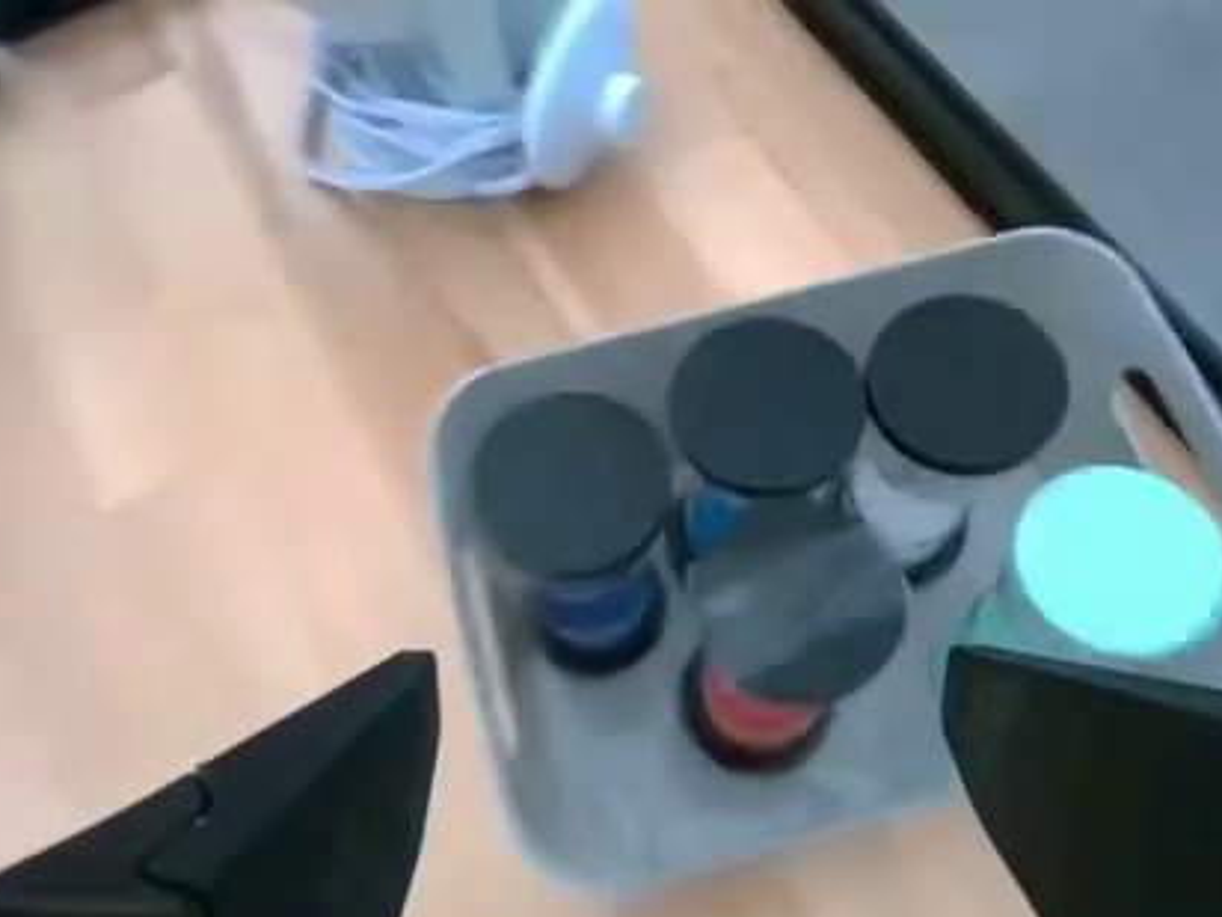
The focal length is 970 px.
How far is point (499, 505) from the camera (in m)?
0.219
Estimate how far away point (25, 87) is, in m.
0.423
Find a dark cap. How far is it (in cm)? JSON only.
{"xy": [968, 390], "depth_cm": 22.3}
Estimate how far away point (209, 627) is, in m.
0.322
